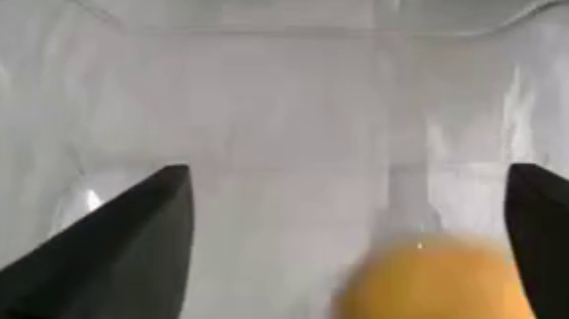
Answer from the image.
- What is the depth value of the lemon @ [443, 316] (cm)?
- 21.1 cm
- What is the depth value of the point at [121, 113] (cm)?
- 30.4 cm
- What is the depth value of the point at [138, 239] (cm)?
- 8.0 cm
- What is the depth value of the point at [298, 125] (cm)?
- 29.7 cm
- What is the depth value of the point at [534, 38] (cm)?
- 31.7 cm
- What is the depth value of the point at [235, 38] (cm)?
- 32.5 cm
